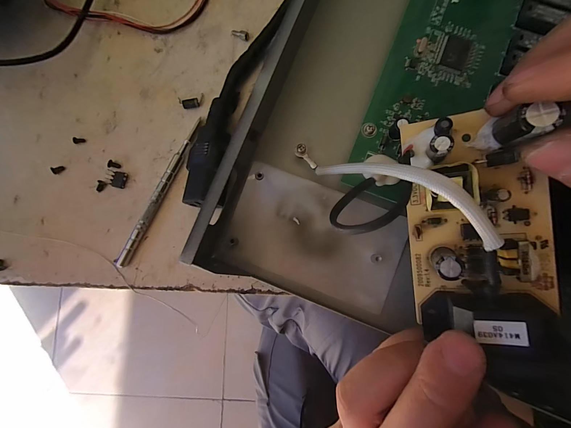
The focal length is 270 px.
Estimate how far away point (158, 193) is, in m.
0.151
